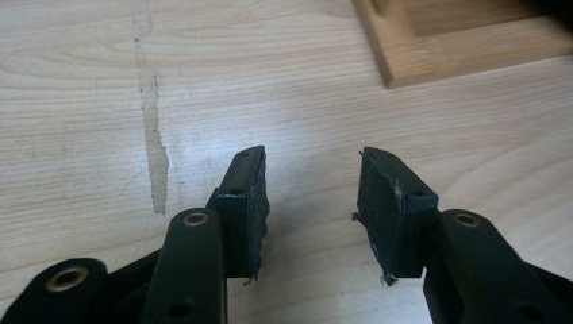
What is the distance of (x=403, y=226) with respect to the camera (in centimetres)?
7.6

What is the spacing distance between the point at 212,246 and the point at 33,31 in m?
0.168

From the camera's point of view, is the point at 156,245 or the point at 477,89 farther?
the point at 477,89

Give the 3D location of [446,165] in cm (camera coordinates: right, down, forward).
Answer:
(7.4, 0.1, 13.6)

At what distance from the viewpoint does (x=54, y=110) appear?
0.137m

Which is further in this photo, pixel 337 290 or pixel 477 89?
pixel 477 89

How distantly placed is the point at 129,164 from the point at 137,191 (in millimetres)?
13

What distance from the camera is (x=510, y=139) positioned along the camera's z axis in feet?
0.462

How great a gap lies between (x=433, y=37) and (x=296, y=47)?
6.9 cm

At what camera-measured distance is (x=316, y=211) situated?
0.416ft

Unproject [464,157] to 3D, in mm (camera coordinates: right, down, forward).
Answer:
(83, -2, 137)

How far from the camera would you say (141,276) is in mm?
66

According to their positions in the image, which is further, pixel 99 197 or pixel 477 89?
pixel 477 89

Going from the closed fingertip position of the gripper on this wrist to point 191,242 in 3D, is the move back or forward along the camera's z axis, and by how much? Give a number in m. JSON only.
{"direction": "back", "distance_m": 0.042}

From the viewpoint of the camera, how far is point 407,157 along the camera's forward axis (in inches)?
5.35

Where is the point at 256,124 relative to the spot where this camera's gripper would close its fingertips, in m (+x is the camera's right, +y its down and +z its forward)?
(-0.019, -0.013, 0.031)

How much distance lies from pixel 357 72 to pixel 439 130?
0.162 feet

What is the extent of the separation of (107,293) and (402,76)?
14.0 centimetres

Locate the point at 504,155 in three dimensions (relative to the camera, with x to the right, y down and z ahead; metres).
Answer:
(0.103, -0.003, 0.138)

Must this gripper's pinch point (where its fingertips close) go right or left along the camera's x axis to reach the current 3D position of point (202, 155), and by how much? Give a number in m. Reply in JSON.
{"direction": "left", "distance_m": 0.043}

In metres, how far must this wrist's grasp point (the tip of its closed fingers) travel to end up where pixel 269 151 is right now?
0.030

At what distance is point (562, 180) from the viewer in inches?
5.32

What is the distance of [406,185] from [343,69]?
0.294 feet

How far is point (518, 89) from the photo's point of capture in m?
0.150

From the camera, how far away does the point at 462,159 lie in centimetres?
13.7
